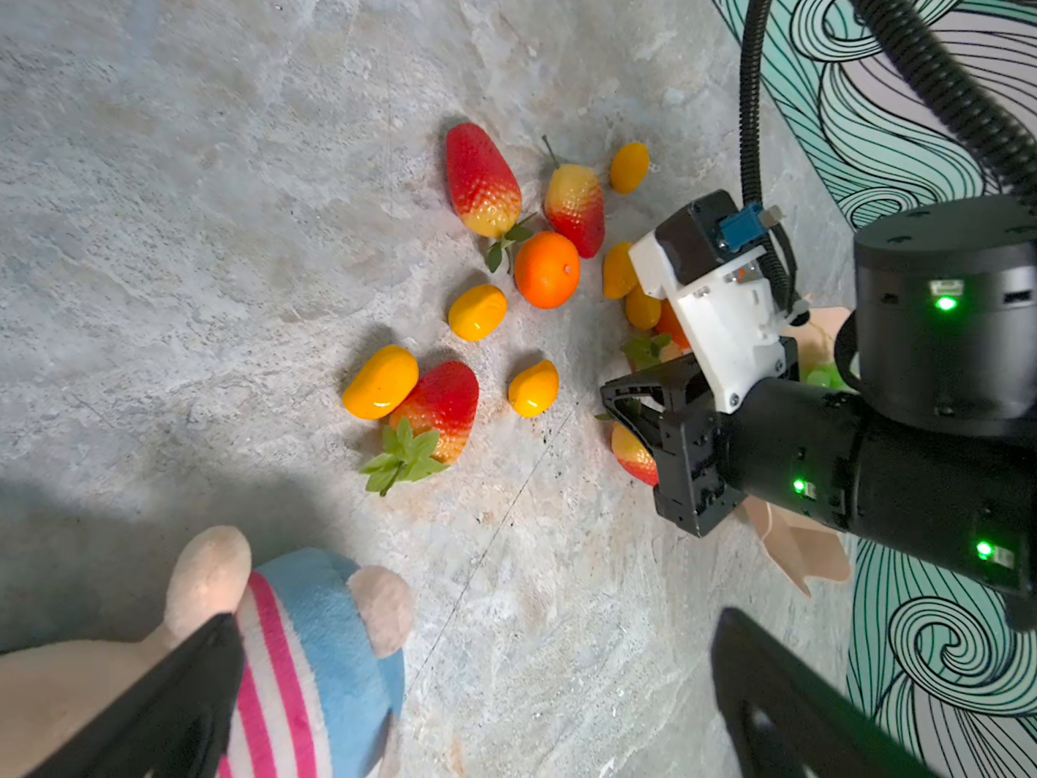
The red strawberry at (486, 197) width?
My estimate is 1.4 inches.
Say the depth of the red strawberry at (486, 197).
I'd say 10.2 inches.
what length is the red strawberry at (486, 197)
2.3 inches or so.
